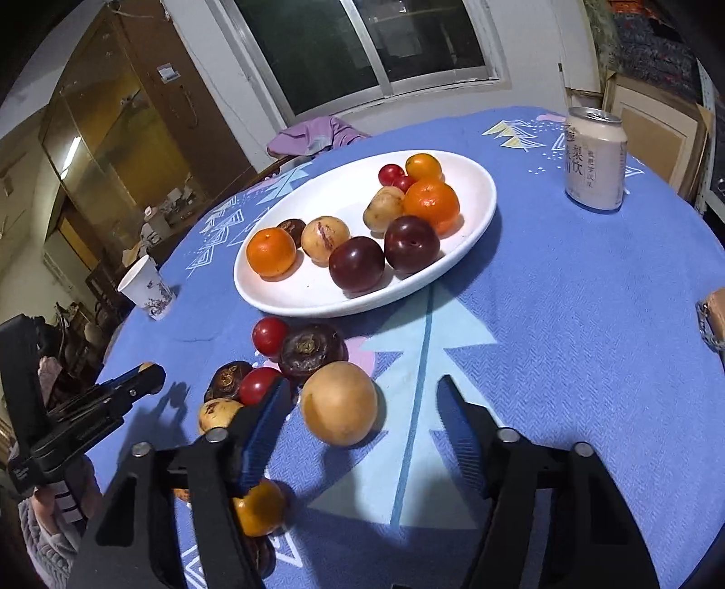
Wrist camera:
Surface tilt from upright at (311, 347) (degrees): 84
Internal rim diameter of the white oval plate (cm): 24.8
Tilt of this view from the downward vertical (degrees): 48
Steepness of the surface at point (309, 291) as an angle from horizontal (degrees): 6
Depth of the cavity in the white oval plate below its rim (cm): 3.1
